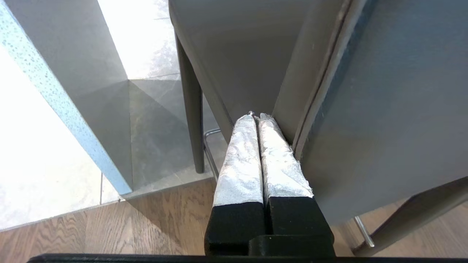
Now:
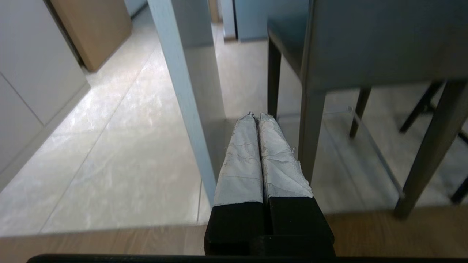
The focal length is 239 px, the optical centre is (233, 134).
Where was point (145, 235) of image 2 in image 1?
[31, 233]
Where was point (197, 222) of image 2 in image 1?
[101, 203]
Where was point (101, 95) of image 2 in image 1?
out of view
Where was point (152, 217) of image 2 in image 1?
[39, 210]
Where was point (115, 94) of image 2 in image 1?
out of view
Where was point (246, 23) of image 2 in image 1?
out of view
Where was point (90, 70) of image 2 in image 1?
out of view
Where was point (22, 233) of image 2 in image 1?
out of view
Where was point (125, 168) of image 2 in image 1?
out of view
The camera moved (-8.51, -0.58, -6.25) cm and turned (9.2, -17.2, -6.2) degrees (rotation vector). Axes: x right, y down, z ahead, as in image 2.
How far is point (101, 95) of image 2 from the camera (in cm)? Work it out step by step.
In image 1: out of view, so can't triangulate
Depth by eye ~ 166.4 cm
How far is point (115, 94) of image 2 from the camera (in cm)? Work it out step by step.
In image 1: out of view, so can't triangulate
Depth by eye ~ 166.3 cm
